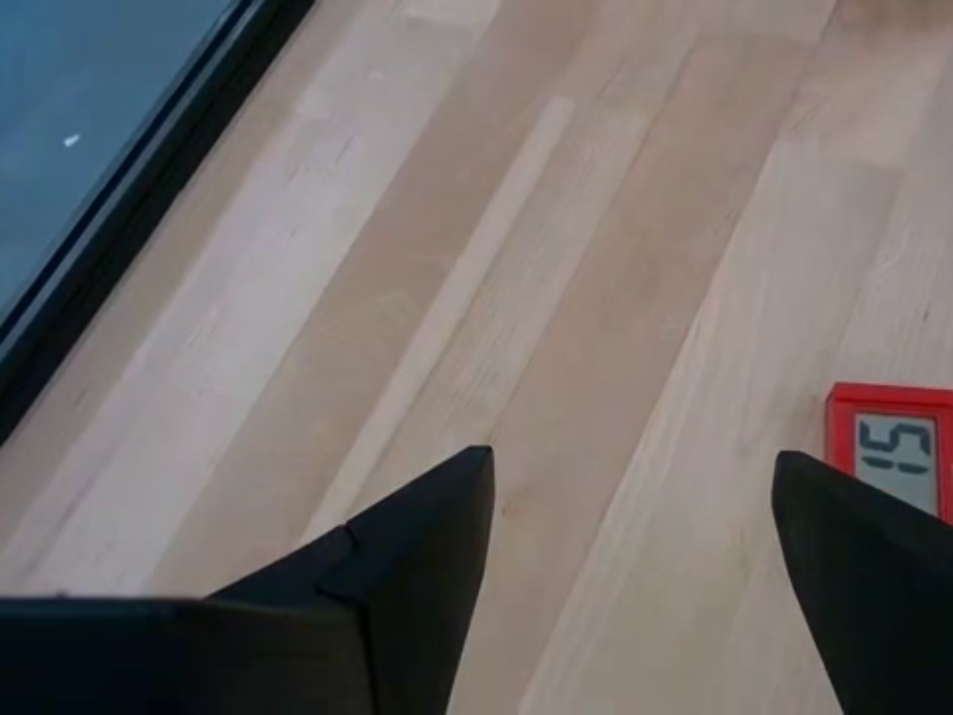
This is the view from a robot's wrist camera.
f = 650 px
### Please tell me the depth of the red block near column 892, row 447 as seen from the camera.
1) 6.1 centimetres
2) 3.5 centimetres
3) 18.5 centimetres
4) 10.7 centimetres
3

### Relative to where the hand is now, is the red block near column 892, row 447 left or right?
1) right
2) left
1

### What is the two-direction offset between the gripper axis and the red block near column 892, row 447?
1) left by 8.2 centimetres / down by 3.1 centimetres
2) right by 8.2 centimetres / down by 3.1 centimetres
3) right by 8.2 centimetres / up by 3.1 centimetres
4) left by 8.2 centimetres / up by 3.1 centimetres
2

